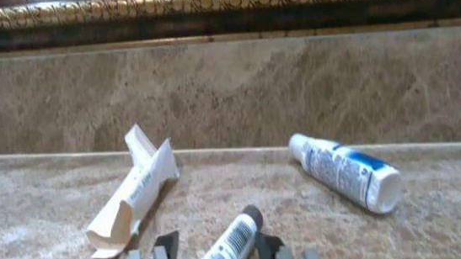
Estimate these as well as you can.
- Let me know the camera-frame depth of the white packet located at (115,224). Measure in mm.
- I'd say 229 mm.
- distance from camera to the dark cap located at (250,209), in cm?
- Roughly 24.5 cm.
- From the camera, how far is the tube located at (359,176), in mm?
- About 264 mm.
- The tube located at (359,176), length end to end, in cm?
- Somewhere around 13.5 cm.
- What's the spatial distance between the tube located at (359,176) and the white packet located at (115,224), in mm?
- My estimate is 228 mm.
